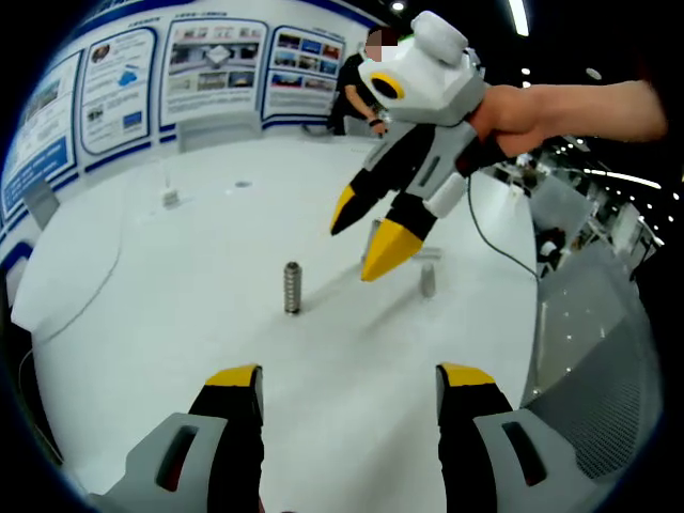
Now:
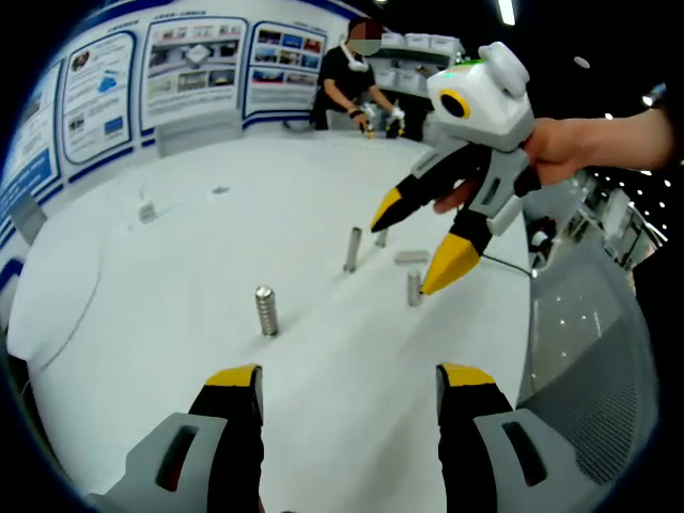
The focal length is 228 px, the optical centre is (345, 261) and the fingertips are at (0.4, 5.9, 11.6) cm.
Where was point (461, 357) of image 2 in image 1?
[467, 354]
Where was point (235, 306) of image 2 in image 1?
[251, 290]
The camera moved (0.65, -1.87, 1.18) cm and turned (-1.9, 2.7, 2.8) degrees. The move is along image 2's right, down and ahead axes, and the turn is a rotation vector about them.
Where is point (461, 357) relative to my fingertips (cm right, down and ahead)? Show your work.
In image 1: (467, 354)
Lens distortion: too large to triangulate
Estimated depth: about 20.1 cm
Right of the camera: about 12.0 cm
Down from the camera: about 10.0 cm
From the fingertips = (right, down, depth) - fingertips = (12.0, 10.0, 20.1) - (0.4, 5.9, 11.6) = (11.6, 4.1, 8.5) cm
If I closed now, would that point be between the fingertips? no
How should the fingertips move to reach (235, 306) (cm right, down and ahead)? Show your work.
In image 1: (251, 290)
Lens distortion: too large to triangulate
Estimated depth: about 21.2 cm
Right of the camera: about -11.4 cm
Down from the camera: about 4.6 cm
From the fingertips = (right, down, depth) - fingertips = (-11.4, 4.6, 21.2) - (0.4, 5.9, 11.6) = (-11.8, -1.3, 9.6) cm
If I closed now, would that point be between the fingertips? no
